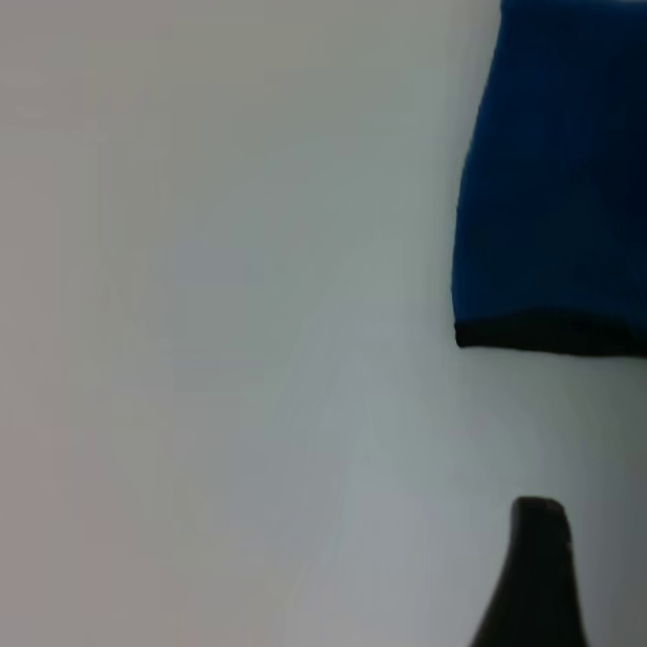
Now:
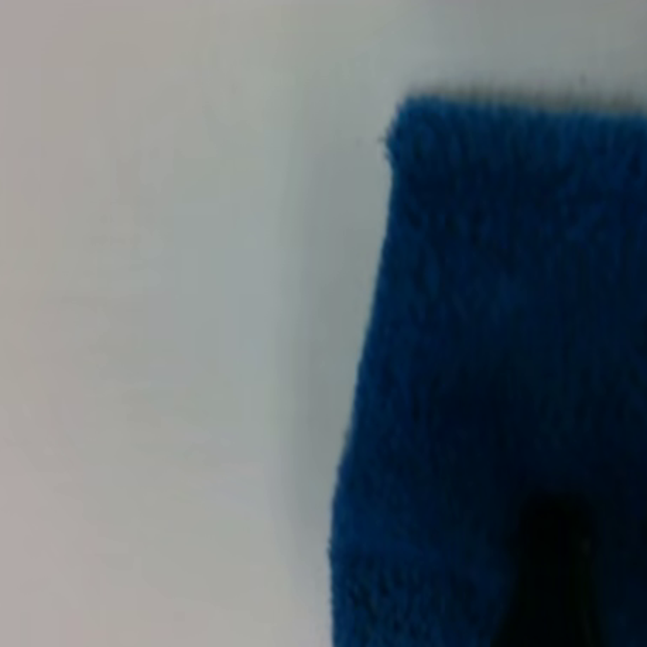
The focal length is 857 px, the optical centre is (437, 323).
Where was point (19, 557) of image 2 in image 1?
[280, 243]
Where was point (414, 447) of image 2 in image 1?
[491, 174]
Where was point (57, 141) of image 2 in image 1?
[338, 29]
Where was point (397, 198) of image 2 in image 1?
[492, 59]
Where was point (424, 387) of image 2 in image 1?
[498, 145]
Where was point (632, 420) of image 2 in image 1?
[594, 160]
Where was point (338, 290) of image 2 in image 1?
[458, 108]
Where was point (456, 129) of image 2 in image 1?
[521, 29]
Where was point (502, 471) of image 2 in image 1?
[532, 186]
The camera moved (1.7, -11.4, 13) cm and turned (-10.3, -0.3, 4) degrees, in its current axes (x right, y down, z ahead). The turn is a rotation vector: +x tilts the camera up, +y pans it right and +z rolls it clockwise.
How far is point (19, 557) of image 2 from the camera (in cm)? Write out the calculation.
Match in image 1: (280, 243)
Lens distortion: small
Without the rotation = (280, 243) rotated by (10.3, 0.3, -4) degrees = (269, 95)
Disparity in y = 95 - 557 = -462 px
Pixels from centre = 95 - 323 = -228 px
Depth = (focal length * move down - pixels from centre * move ahead) / disparity = (857 * (-11.4) - (-228) * 13) / (-462) = (-9769.8 - (-2964)) / (-462) = -6805.8 / (-462) = 14.7 cm
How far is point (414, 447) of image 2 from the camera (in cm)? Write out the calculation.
Match in image 1: (491, 174)
Lens distortion: small
Without the rotation = (491, 174) rotated by (10.3, 0.3, -4) degrees = (482, 5)
Disparity in y = 5 - 447 = -442 px
Pixels from centre = 5 - 323 = -318 px
Depth = (focal length * move down - pixels from centre * move ahead) / disparity = (857 * (-11.4) - (-318) * 13) / (-442) = (-9769.8 - (-4134)) / (-442) = -5635.8 / (-442) = 12.8 cm
